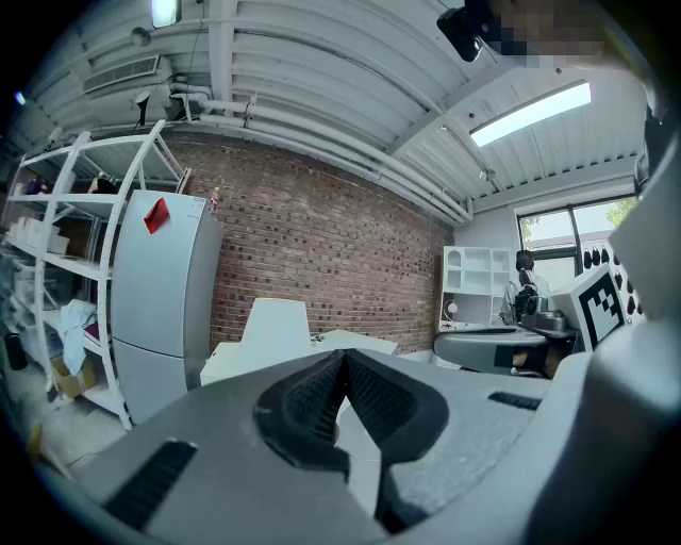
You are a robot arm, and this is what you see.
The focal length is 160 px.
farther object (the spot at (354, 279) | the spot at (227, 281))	The spot at (354, 279)
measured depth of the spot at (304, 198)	1.6m
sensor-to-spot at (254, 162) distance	1.3m
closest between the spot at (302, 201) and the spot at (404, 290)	The spot at (302, 201)
